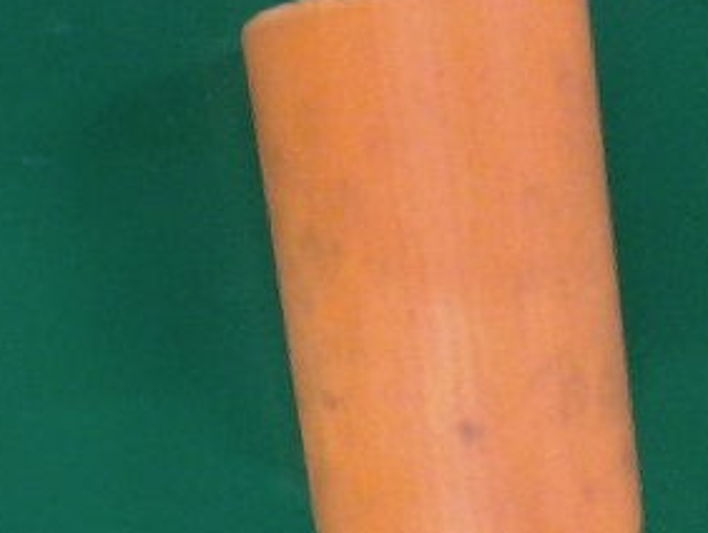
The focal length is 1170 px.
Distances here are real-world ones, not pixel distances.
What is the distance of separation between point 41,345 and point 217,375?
27 millimetres

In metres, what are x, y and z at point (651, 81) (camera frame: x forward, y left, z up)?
(0.185, -0.045, 0.028)

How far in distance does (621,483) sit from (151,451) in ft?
0.229

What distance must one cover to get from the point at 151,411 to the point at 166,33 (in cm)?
5.7

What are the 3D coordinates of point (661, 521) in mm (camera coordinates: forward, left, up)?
(194, -49, -41)

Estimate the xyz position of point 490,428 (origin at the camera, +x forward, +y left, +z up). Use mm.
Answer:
(147, -17, -20)

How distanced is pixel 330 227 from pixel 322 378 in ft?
0.067

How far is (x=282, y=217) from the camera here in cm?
15.4

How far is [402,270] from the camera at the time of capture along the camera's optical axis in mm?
144

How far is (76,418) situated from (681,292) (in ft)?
0.317

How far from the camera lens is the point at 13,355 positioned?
174 mm

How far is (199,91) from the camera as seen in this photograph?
0.174 m

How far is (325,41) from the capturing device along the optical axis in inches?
5.61

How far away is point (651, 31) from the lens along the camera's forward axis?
0.603 ft

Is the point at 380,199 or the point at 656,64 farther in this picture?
the point at 656,64

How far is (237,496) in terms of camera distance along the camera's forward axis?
18.3 cm

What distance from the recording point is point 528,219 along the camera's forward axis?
0.480 ft

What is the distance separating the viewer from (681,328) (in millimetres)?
190

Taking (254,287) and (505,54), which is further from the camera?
(254,287)

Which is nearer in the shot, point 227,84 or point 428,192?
point 428,192

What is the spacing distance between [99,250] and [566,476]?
75mm
